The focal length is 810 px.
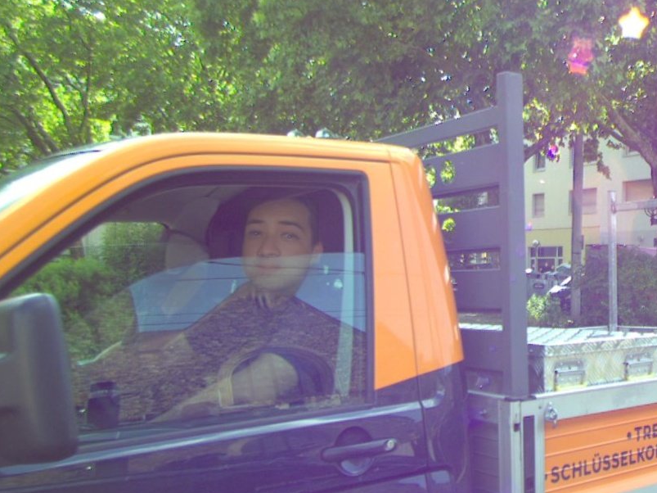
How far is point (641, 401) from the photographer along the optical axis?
4.29 m

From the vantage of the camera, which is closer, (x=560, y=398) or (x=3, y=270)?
(x=3, y=270)

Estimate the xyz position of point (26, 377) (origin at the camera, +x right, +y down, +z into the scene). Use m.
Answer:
(-0.64, 0.28, 1.93)

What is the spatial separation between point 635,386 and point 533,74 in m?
3.31

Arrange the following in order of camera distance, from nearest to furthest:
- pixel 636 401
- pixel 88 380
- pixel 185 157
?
pixel 185 157
pixel 88 380
pixel 636 401

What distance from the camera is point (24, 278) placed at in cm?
171

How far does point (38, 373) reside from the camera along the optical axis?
1.92 metres

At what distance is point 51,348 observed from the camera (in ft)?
4.93

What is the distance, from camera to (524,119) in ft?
6.98

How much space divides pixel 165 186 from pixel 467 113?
853 millimetres

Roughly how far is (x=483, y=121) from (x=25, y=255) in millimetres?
1183

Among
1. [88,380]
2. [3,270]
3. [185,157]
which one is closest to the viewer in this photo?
[3,270]

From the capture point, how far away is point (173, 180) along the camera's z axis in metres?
1.91

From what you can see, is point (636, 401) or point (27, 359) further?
point (636, 401)

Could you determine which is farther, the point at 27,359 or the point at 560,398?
the point at 560,398

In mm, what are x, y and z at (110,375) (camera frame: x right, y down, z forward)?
(-542, 322, 2235)

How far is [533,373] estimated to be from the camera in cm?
467

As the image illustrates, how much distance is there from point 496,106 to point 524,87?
0.30ft

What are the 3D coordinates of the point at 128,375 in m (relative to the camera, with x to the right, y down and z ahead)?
(-0.50, 0.32, 2.23)

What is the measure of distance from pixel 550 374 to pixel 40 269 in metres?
3.61

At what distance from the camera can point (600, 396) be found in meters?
4.48

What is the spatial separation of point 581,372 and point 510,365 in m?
0.63

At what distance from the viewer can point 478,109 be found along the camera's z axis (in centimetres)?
226
